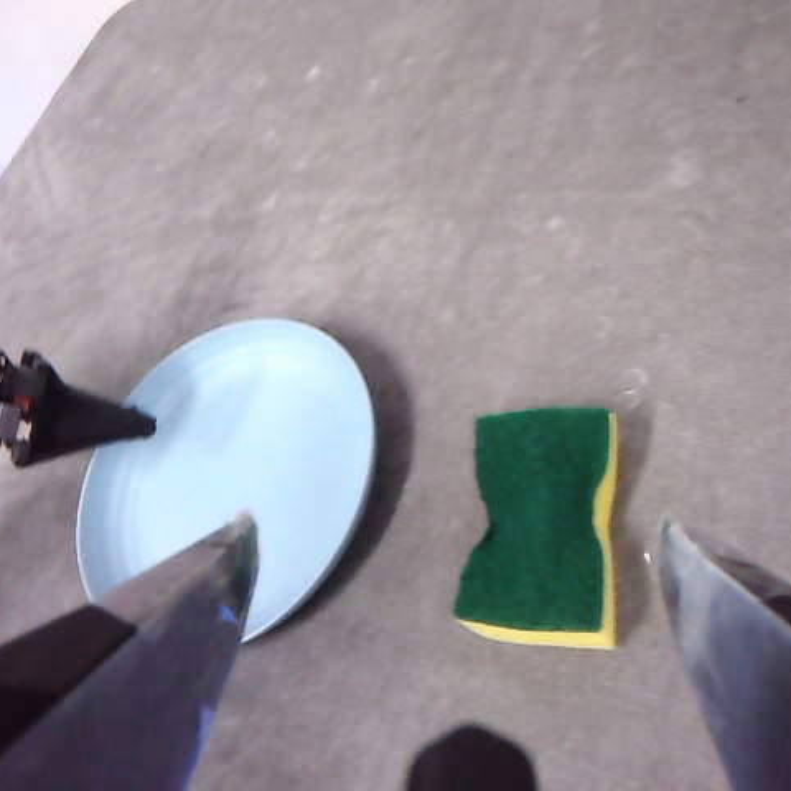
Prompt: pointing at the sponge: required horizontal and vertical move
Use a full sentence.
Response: The sideways and vertical offset from the gripper's axis to the sponge is 3cm right and 12cm down.

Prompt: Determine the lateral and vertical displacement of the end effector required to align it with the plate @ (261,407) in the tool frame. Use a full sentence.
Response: In the end effector's frame, pointing the fingers straight at the plate @ (261,407) calls for a shift of 13cm left and 11cm down.

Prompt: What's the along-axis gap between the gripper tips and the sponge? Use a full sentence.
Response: Along the tool axis, the sponge sits beyond the tool tip by 15cm.

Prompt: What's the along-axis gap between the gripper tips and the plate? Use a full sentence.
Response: Depth-wise, along the approach, the plate lies in front of the fingers by 33cm.

